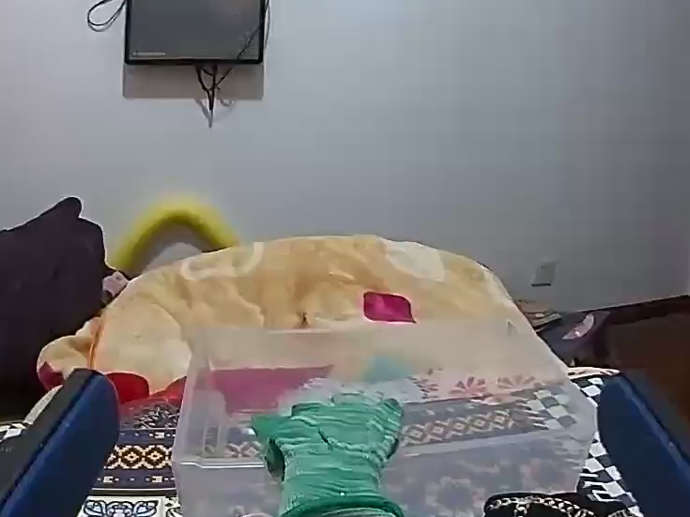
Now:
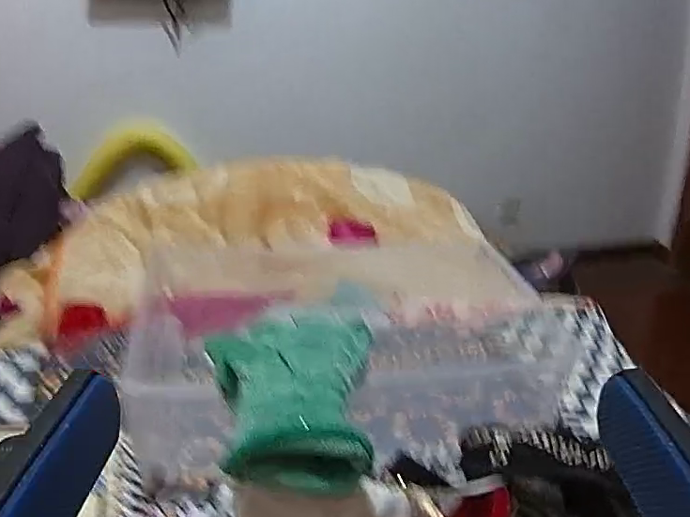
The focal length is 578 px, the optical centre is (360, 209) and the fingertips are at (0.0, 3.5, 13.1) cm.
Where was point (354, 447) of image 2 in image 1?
[387, 514]
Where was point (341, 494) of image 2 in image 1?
out of view
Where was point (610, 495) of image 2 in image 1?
out of view
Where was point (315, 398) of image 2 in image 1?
[352, 471]
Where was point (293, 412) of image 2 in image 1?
[332, 483]
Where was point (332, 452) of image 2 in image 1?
out of view
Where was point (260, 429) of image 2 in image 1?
[302, 498]
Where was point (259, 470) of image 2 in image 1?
out of view
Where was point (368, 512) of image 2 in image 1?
out of view
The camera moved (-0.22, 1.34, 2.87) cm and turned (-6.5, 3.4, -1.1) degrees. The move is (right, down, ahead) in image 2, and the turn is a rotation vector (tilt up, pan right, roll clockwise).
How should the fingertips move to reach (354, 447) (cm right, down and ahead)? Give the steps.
Same point in image 1: (387, 514)
Lens distortion: too large to triangulate
Depth by eye ≈ 20.6 cm
Right of the camera ≈ -0.2 cm
Down from the camera ≈ 9.0 cm
Offset = (right, down, depth) - fingertips = (-0.2, 9.0, 20.6) - (0.0, 3.5, 13.1) = (-0.2, 5.5, 7.5) cm
Between the fingers? no
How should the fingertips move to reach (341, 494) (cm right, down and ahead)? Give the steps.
Same point in image 1: out of view, so can't triangulate
Depth by eye ≈ 21.1 cm
Right of the camera ≈ -0.8 cm
Down from the camera ≈ 11.4 cm
Offset = (right, down, depth) - fingertips = (-0.8, 11.4, 21.1) - (0.0, 3.5, 13.1) = (-0.8, 7.9, 8.0) cm
Between the fingers? no
